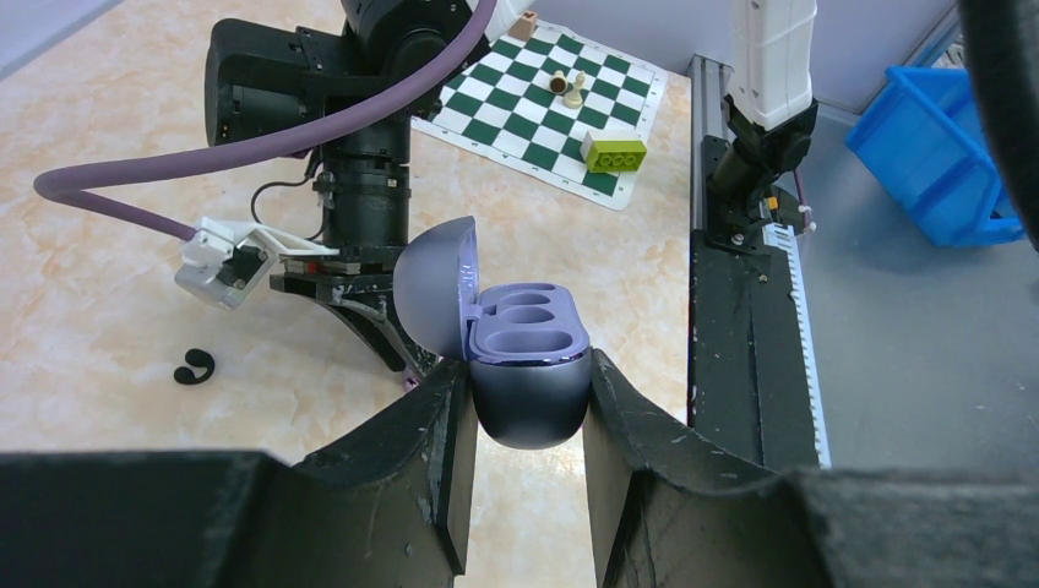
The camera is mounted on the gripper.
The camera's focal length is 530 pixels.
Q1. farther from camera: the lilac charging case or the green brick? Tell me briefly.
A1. The green brick, it's more distant.

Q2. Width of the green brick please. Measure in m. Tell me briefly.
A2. I'd say 0.049 metres.

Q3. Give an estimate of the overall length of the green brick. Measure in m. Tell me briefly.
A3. 0.076 metres or so.

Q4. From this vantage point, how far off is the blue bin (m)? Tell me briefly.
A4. About 0.652 metres from the camera.

